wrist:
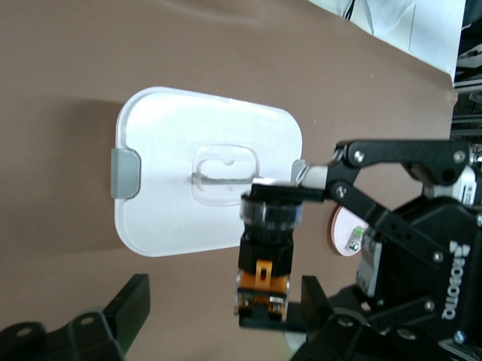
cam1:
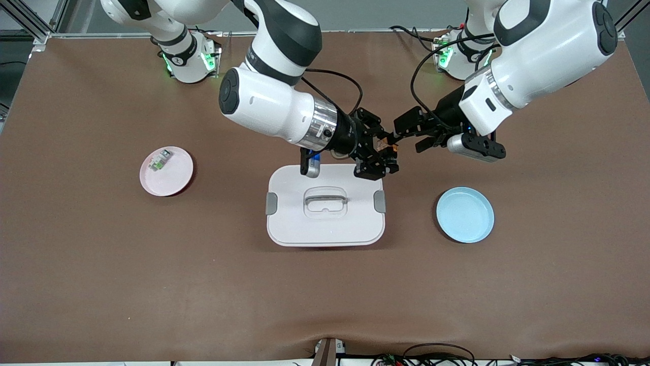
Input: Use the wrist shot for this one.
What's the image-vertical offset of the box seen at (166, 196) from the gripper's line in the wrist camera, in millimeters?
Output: Up by 23 millimetres
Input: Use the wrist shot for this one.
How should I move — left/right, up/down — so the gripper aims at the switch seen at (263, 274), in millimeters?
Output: Right by 21 millimetres, then up by 17 millimetres
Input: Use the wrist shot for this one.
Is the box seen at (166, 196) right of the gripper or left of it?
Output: Left
